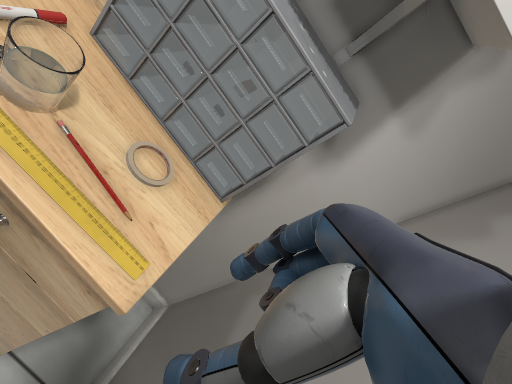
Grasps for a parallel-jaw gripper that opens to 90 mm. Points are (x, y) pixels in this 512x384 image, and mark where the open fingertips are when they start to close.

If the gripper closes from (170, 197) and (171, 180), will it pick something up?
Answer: No

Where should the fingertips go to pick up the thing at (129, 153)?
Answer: [[159, 172], [173, 187]]

